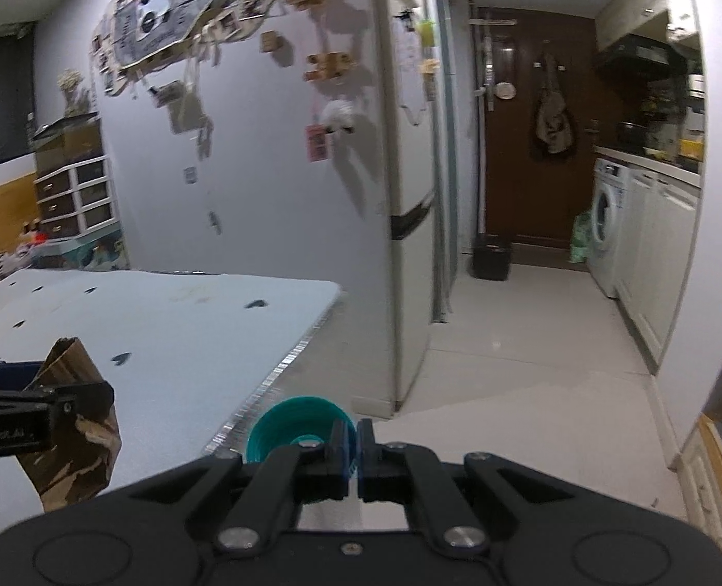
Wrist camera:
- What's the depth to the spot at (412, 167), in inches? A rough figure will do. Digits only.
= 45
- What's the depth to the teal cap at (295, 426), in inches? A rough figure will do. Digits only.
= 6
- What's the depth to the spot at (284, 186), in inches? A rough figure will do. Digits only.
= 43
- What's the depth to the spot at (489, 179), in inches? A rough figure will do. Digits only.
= 110
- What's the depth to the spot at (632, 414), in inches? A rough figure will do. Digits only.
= 47
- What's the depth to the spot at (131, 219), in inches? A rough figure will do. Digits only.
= 54
